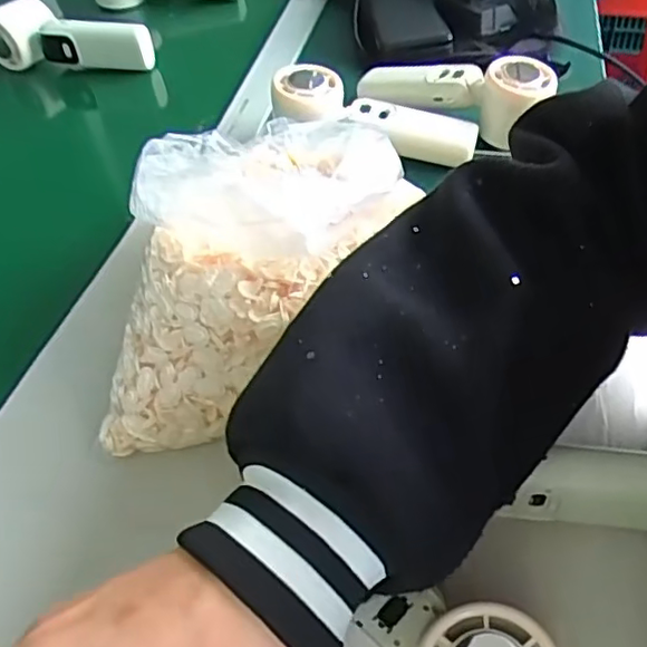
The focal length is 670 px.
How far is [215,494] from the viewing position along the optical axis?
366 mm

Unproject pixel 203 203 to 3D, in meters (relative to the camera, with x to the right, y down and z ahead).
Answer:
(-0.056, -0.057, 0.326)

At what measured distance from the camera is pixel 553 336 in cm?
25.6

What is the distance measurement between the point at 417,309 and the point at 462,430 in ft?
0.176

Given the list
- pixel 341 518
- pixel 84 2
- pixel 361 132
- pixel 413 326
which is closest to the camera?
pixel 341 518

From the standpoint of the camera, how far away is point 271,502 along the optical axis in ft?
0.749

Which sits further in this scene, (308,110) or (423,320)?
(308,110)

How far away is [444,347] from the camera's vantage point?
0.817 ft

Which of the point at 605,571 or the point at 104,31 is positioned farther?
the point at 104,31

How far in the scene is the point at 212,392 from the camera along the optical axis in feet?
1.132

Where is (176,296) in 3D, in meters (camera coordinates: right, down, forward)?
(-0.072, -0.014, 0.344)

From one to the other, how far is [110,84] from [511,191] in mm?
552

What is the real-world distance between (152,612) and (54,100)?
669 millimetres

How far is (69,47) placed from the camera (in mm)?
684

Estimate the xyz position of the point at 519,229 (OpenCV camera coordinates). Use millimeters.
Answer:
(83, -40, 278)

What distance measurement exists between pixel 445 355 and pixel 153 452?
0.643 ft

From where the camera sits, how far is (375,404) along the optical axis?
0.759 feet

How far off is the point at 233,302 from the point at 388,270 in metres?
0.081

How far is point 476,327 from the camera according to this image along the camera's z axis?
10.00 inches

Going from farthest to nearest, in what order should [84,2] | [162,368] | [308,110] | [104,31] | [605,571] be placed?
1. [84,2]
2. [104,31]
3. [308,110]
4. [162,368]
5. [605,571]

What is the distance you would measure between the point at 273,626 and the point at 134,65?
0.625 metres

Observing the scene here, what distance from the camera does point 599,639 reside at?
28.9cm

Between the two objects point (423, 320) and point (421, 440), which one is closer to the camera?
point (421, 440)
